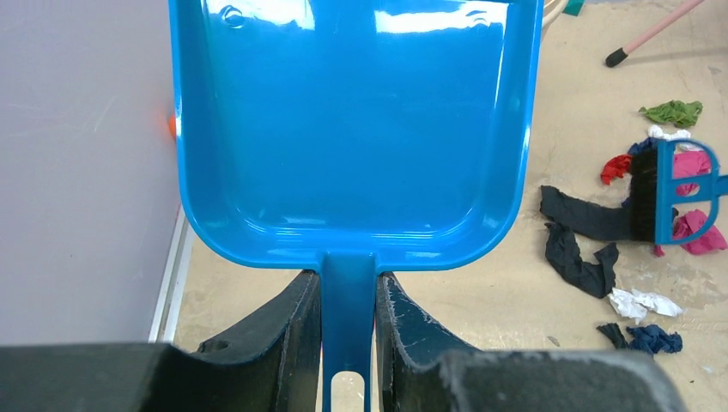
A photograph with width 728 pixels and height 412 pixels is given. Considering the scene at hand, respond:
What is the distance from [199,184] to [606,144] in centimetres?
54.7

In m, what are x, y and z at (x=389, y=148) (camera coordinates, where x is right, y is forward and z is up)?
(0.007, 0.140, 0.023)

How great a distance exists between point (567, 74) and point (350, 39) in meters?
0.56

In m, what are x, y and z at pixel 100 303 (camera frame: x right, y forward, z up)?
(-0.303, 0.410, -0.106)

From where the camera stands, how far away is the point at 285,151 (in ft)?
0.46

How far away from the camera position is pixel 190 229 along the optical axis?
50.6 centimetres

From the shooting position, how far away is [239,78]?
13.4 centimetres

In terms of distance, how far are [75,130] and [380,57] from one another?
411 mm

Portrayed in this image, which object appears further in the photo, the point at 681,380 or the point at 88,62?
the point at 88,62

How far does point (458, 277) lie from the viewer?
1.438 feet

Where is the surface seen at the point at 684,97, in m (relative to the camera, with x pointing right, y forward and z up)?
(0.461, 0.534, 0.164)

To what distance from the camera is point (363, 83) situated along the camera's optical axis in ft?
0.44

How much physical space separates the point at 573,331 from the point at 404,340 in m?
0.41

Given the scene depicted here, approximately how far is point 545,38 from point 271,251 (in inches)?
25.70

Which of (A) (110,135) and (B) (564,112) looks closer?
(A) (110,135)

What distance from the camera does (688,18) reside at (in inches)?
23.91

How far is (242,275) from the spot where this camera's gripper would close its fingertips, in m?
0.35

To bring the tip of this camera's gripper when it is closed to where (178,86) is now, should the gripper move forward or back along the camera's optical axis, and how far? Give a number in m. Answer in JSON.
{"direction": "back", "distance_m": 0.028}

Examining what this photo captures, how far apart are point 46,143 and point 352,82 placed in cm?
38.1

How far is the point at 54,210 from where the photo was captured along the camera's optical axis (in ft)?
1.19

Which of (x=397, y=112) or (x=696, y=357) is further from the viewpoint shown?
(x=696, y=357)

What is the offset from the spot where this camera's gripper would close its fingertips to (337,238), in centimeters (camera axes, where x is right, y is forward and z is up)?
(-0.5, -0.2, 1.3)

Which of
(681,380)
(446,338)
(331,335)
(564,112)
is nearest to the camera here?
(446,338)

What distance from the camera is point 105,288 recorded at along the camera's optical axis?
419mm

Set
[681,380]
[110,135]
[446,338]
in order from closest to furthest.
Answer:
[446,338]
[681,380]
[110,135]

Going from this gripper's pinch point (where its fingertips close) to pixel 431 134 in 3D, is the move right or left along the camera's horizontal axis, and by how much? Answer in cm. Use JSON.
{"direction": "right", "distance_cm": 3.1}

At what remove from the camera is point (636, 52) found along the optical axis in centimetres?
58.1
